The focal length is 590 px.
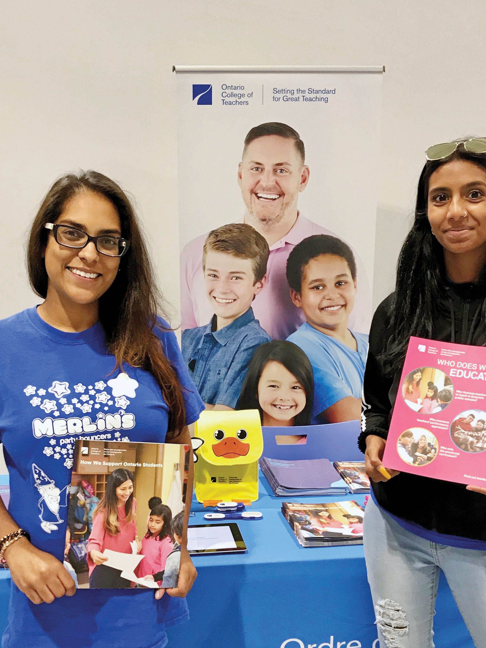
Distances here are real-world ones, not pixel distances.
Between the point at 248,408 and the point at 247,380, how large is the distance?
6.5 inches

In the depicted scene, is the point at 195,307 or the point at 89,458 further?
the point at 195,307

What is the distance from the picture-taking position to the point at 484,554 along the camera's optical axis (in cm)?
114

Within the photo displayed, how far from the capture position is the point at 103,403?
101 cm

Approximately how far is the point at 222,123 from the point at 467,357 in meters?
2.00

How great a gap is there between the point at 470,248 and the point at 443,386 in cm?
28

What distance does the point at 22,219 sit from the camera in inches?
125

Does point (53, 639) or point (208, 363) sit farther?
point (208, 363)

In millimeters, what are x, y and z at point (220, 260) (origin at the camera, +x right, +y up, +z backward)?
(-108, 301, -2885)

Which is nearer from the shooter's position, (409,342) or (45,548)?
(45,548)

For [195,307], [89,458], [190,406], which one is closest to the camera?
[89,458]

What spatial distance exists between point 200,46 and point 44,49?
780mm

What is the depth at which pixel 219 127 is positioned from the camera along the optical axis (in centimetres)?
282

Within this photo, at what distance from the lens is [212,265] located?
2883 mm

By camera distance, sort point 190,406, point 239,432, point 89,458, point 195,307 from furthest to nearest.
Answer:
point 195,307 > point 239,432 > point 190,406 > point 89,458

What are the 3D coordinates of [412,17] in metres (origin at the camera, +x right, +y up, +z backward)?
(0.90, 1.61, -3.30)

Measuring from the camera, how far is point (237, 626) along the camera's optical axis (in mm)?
1399

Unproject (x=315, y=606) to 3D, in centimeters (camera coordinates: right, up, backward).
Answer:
(18, -71, -142)

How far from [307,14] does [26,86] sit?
4.89 ft

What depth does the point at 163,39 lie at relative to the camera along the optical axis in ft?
10.4

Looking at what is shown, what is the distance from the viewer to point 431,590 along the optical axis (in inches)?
49.4

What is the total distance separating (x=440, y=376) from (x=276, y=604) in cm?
71

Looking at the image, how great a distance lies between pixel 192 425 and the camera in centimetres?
164
